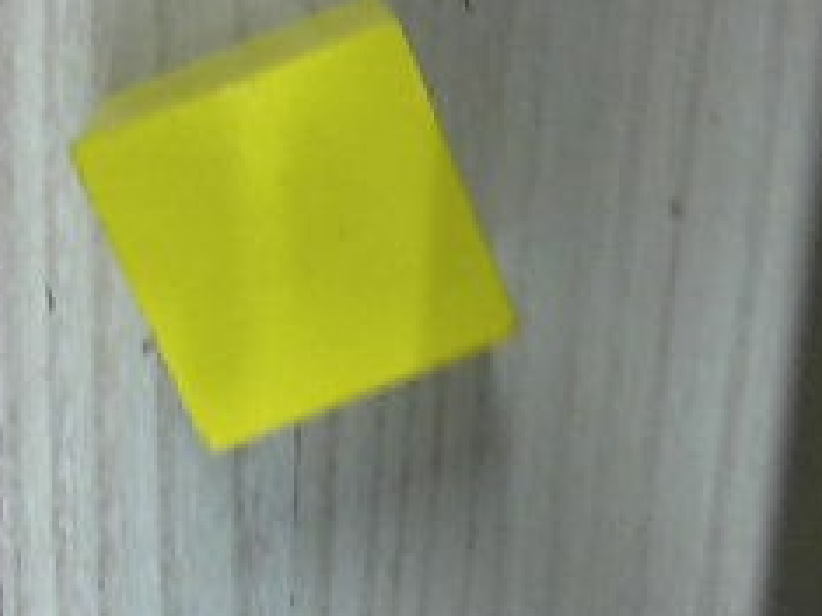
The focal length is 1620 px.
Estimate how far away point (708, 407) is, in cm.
29.3
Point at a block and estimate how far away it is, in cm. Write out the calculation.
Pixel: (274, 187)
Edges: (133, 288), (451, 161)
Apparent size = sqrt((451 - 133)^2 + (288 - 161)^2) = 342 px
Real size: about 4.8 cm
Distance = focal length * real size / apparent size = 1620 * 4.8 / 342 = 22.7 cm
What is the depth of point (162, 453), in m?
0.285
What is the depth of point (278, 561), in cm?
29.2
